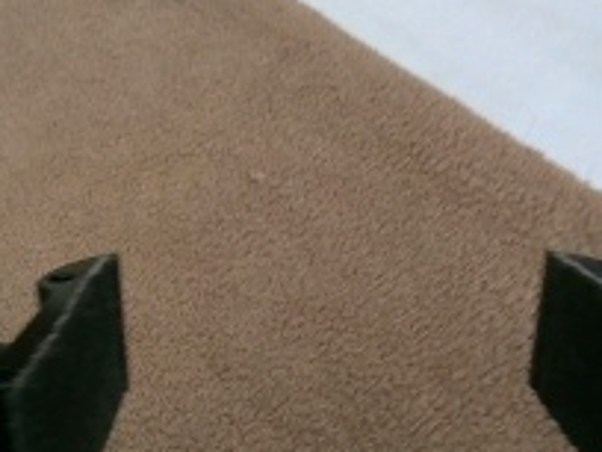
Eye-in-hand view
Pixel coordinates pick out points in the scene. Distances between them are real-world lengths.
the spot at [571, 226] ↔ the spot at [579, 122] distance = 0.077 m.
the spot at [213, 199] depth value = 0.193 m.
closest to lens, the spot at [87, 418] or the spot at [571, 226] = The spot at [87, 418].
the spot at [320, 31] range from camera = 0.227 m.
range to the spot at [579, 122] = 0.234 m.
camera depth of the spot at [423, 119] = 0.199 m.
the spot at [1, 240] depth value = 0.187 m.
